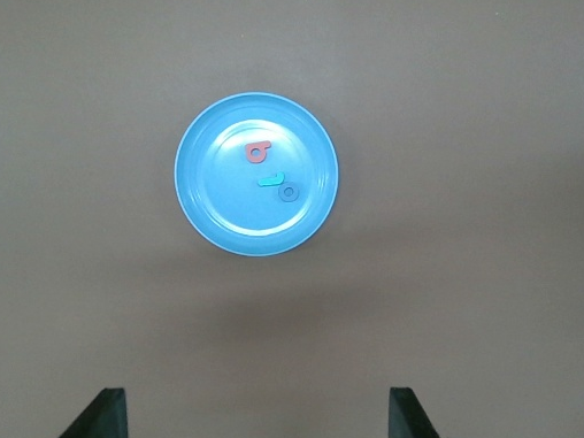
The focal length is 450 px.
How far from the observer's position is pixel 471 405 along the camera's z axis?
0.619 meters

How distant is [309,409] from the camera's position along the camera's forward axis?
610mm

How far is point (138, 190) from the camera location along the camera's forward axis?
0.558 m

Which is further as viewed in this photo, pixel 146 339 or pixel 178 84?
pixel 146 339

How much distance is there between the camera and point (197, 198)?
550 millimetres

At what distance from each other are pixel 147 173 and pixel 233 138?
117mm

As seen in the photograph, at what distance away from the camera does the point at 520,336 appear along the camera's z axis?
1.994 feet

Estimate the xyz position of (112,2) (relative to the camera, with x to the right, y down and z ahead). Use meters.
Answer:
(-0.212, -0.255, 0.525)

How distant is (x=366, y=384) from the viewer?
60.8 centimetres

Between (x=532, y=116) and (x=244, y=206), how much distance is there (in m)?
0.382

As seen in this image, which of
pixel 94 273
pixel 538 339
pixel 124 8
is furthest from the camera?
pixel 538 339

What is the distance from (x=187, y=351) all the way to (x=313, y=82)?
0.385m

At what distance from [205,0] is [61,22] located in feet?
0.564

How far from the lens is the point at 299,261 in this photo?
0.580m

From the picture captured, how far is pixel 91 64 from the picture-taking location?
0.534 meters

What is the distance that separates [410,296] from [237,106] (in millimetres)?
331

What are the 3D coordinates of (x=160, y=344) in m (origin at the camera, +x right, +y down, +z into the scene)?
(-0.176, 0.168, 0.588)

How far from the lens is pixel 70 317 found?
57.8 cm

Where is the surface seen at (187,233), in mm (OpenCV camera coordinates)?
(-133, 19, 569)

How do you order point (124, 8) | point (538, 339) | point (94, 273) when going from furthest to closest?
point (538, 339), point (94, 273), point (124, 8)

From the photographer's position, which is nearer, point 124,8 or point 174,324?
point 124,8

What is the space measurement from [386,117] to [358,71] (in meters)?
0.066

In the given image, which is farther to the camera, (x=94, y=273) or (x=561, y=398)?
(x=561, y=398)
